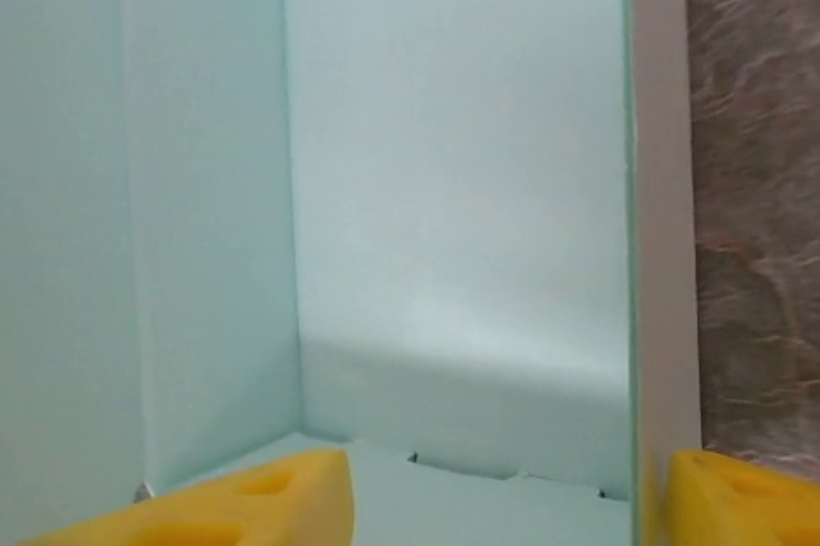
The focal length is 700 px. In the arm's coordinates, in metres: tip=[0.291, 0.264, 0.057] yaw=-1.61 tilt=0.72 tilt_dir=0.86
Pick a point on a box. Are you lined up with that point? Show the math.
Box: pixel (312, 96)
Going straight down, the gripper lands at: (630, 410)
Offset right in the picture ≈ -0.079 m
Offset up in the picture ≈ 0.063 m
Picture right, in the arm's axes = (cos(yaw), sin(yaw)) = (cos(-1.61), sin(-1.61)) = (-0.039, -0.999)
Picture up, in the arm's axes = (-sin(yaw), cos(yaw)) = (0.999, -0.039)
Move = offset right × picture right + offset up × picture up = -0.079 × (-0.039, -0.999) + 0.063 × (0.999, -0.039) = (0.066, 0.076) m
New position = tip + move = (0.291, 0.264) + (0.066, 0.076) = (0.357, 0.340) m
Distance to move = √(0.066² + 0.076²) = 0.101 m
Lined up (within 0.02 m)? 0.101 ≥ 0.02, so no
